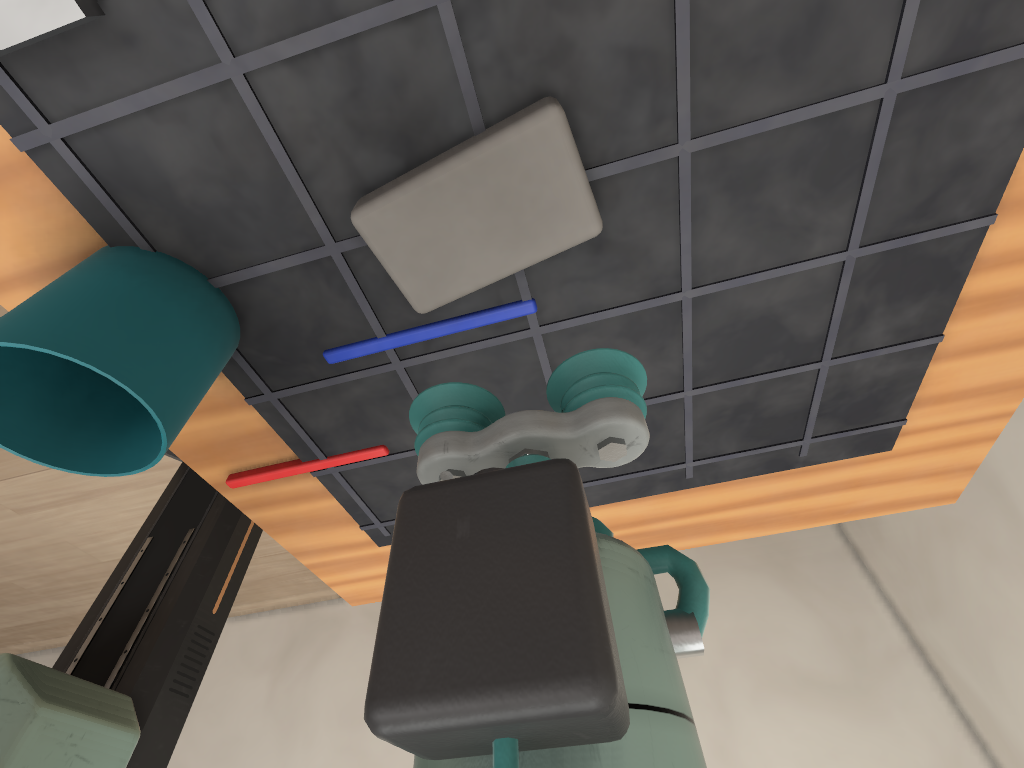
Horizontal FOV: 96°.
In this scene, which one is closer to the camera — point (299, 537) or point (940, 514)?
point (299, 537)

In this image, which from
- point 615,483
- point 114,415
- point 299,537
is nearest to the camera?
point 114,415

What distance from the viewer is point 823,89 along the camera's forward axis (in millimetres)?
226

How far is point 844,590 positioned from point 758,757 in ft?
2.208

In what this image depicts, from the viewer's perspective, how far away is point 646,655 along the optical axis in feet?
0.259

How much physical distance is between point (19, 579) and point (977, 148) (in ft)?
10.207

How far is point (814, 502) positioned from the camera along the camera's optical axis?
18.79 inches

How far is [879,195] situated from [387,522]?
1.482 ft

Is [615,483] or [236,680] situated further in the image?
[236,680]

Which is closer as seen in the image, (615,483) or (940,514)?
(615,483)

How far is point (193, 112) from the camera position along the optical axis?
0.723ft

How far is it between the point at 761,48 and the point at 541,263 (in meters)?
0.144

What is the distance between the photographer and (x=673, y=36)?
209mm

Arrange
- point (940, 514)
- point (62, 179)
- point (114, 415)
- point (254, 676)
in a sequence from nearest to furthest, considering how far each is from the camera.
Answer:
point (62, 179), point (114, 415), point (940, 514), point (254, 676)

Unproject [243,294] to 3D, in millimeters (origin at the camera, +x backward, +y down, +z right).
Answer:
(-284, -55, -166)

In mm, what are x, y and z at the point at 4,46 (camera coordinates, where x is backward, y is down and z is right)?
(-191, -140, -211)

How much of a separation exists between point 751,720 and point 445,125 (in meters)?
1.967

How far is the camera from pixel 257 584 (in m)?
2.116

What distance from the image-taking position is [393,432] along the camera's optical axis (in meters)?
0.371

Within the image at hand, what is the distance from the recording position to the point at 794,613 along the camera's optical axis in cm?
170.5

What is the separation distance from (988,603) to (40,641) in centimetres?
398.0

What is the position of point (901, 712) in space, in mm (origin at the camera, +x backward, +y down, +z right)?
(-1438, 1027, 1218)

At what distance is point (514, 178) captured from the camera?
22.7 cm
